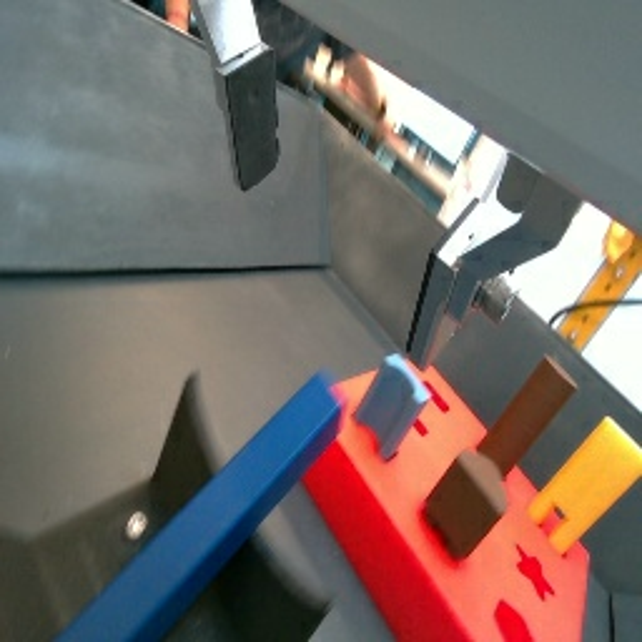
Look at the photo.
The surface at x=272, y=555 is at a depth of 200 millimetres.
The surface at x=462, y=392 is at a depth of 552 millimetres.
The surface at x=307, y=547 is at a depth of 289 millimetres.
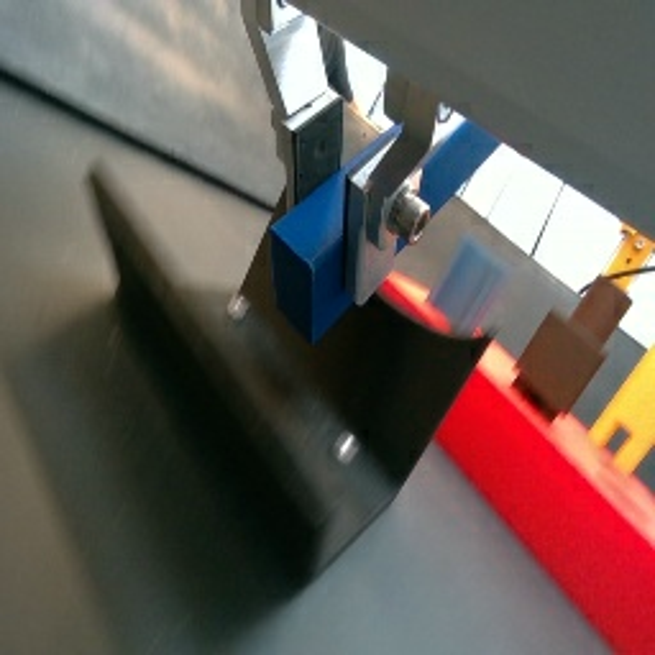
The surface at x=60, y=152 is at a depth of 230 millimetres.
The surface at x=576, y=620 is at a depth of 219 millimetres.
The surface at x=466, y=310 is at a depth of 306 millimetres.
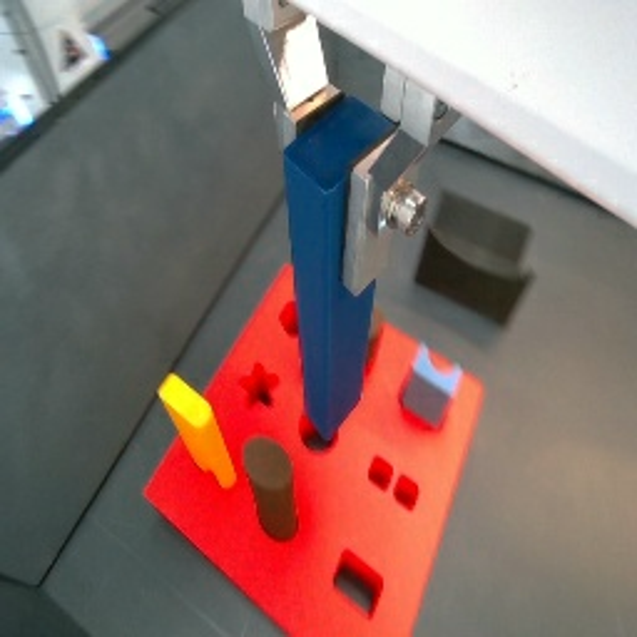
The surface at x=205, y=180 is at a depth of 479 millimetres.
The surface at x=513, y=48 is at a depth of 66 millimetres.
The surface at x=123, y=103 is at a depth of 418 millimetres.
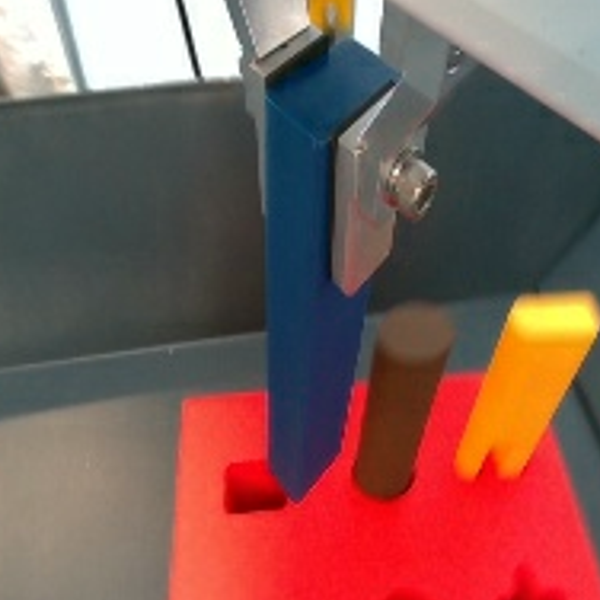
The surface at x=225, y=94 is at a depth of 328 millimetres.
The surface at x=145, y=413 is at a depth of 369 millimetres.
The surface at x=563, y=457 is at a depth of 355 millimetres.
